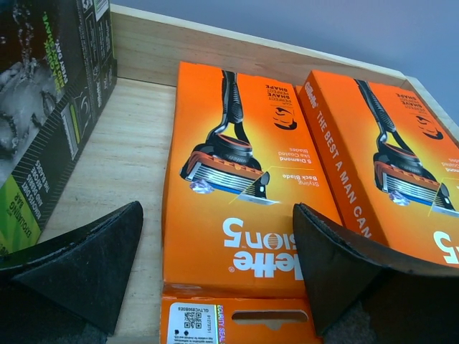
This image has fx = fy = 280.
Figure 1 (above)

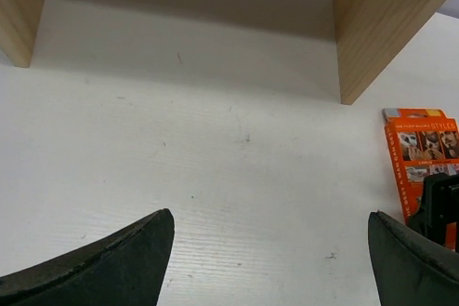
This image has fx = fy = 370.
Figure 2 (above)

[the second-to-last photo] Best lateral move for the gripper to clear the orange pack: left.
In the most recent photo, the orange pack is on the right.
